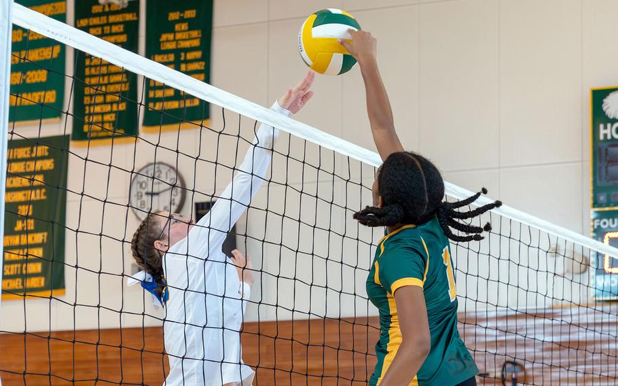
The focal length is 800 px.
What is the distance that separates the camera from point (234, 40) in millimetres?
8523

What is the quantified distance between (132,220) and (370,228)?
8.68 ft

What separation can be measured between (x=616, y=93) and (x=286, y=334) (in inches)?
147

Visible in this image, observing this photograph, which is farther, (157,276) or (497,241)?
(497,241)

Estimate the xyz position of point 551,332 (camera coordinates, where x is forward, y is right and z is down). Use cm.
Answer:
(686, 209, 120)

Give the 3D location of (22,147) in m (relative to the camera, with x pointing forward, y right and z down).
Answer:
(9.07, -3.27, -0.52)

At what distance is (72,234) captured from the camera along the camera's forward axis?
8.68m

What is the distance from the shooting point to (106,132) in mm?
8750

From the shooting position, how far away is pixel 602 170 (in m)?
6.92

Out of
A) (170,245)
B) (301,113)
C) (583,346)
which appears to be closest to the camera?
(170,245)

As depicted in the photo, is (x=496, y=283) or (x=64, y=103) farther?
(x=64, y=103)

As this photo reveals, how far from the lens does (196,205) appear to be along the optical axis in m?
8.03

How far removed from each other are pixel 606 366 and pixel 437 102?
2826 millimetres

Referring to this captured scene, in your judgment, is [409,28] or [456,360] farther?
[409,28]

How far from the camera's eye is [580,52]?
7.22 m

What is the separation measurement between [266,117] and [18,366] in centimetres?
630

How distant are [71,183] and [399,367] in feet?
24.3

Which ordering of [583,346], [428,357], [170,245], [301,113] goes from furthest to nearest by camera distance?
[301,113] → [583,346] → [170,245] → [428,357]

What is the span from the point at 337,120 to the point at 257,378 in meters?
2.65

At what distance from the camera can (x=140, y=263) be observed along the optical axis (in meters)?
4.02

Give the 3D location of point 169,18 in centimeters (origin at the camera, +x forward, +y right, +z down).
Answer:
(873, -153, -191)

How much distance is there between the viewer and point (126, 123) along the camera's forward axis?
8633mm

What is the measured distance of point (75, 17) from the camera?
9211mm
